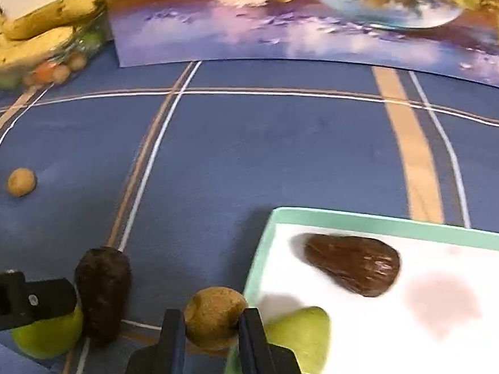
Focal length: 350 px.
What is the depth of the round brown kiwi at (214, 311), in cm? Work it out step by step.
True size ~ 2.5 cm
Opposite edges: (200, 351), (223, 287)
Size in pixels = sqrt((223 - 200)**2 + (351 - 287)**2) = 68 px
Depth = focal length * true size / size in pixels = 350 * 2.5 / 68 = 12.9 cm
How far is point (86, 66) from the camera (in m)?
0.41
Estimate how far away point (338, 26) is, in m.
0.30
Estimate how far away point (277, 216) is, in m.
0.19
